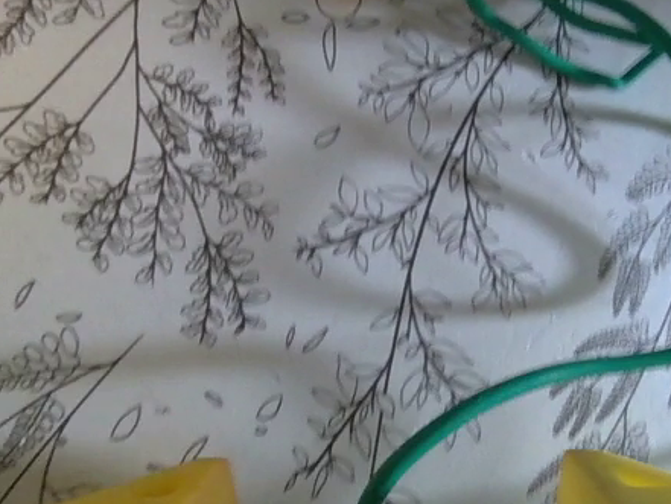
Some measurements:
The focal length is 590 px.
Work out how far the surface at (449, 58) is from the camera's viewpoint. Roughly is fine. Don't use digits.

One hundred seventeen millimetres

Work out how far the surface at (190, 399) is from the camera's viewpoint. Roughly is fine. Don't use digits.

One hundred three millimetres

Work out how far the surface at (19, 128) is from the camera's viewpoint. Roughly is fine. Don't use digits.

One hundred five millimetres

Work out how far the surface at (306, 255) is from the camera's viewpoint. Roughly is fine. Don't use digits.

One hundred eight millimetres

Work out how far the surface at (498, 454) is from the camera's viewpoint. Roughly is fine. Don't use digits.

One hundred eight millimetres

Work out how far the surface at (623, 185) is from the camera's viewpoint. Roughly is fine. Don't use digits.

One hundred eighteen millimetres

